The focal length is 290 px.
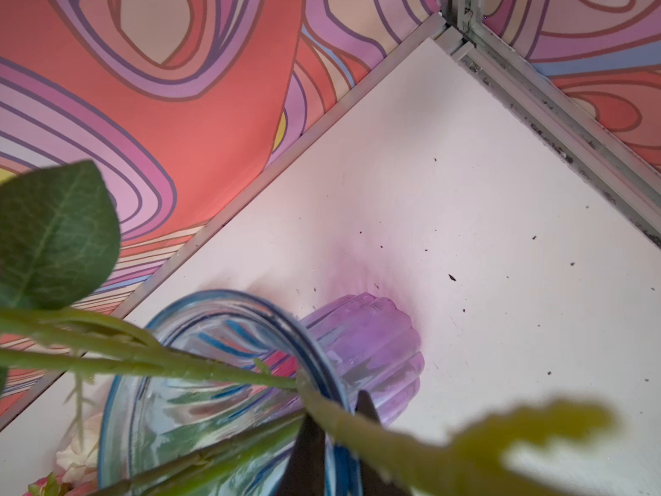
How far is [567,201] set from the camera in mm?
248

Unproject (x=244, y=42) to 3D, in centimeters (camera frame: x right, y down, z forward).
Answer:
(-8.0, -18.0, 26.6)

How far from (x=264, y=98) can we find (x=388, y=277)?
0.230 m

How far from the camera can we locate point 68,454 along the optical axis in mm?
356

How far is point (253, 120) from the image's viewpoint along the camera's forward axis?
0.334 m

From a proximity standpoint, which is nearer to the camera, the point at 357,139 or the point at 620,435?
the point at 620,435

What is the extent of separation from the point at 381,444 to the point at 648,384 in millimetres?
273

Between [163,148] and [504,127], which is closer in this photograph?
[504,127]

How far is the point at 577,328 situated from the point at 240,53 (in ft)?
1.233

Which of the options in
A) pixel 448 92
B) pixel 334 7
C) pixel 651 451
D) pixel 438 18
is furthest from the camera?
pixel 438 18

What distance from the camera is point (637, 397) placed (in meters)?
0.213

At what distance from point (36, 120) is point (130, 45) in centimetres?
9.7

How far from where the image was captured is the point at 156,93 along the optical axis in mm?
264

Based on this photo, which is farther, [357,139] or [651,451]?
[357,139]

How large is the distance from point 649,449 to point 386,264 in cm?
23.4

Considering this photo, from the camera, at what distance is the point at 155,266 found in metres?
0.443

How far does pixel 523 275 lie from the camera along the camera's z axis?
0.252m

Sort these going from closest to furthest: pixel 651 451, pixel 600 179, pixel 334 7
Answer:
1. pixel 651 451
2. pixel 600 179
3. pixel 334 7

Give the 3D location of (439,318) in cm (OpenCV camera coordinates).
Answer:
(10.5, 6.3, 27.3)

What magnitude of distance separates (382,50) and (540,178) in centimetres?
23.1

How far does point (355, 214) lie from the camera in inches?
12.72

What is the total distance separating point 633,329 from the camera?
0.720ft

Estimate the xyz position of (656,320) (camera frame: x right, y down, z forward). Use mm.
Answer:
(251, 52, 215)
